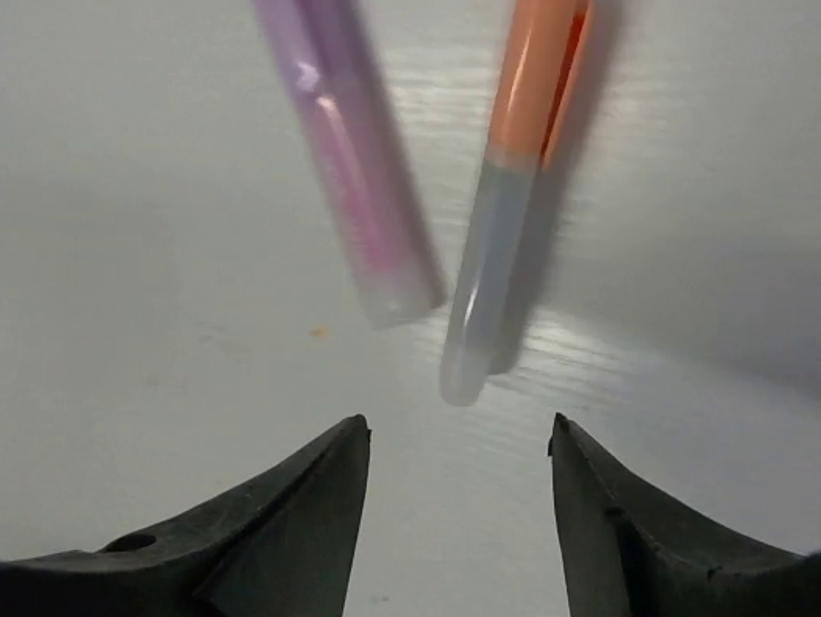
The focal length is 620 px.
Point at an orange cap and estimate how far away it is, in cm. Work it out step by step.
Pixel: (551, 21)
Edges: (502, 63), (573, 78)
Size in the image = √((573 − 502)² + (78 − 63)²) = 73 px
True size ≈ 1.7 cm
Distance from the camera = focal length × true size ÷ size in the image = 620 × 1.7 ÷ 73 = 14.4 cm
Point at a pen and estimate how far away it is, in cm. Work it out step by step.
Pixel: (319, 44)
Edges: (314, 159), (394, 130)
Size in the image = √((394 − 314)² + (159 − 130)²) = 85 px
True size ≈ 2.5 cm
Distance from the camera = focal length × true size ÷ size in the image = 620 × 2.5 ÷ 85 = 18.2 cm
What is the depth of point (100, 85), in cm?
22.8
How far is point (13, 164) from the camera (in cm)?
26.7
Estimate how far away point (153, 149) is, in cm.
22.8
